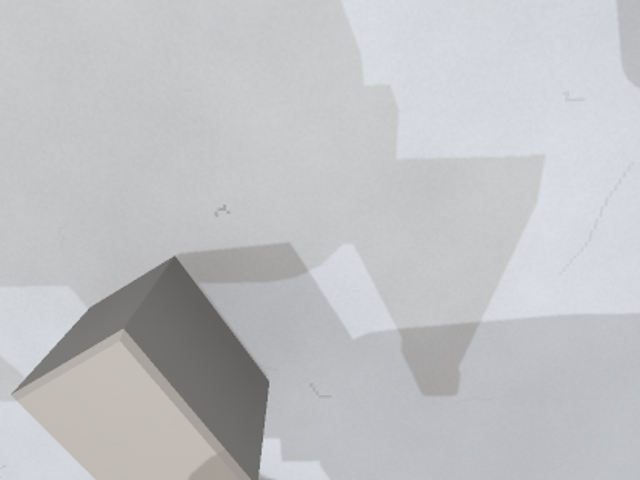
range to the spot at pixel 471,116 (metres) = 0.101
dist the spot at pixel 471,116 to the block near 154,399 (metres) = 0.080
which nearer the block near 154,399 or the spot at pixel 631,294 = block near 154,399
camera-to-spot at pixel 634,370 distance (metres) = 0.121
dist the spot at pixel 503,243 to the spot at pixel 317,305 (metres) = 0.043
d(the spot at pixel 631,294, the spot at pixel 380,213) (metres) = 0.061
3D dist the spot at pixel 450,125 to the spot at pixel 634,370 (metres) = 0.077
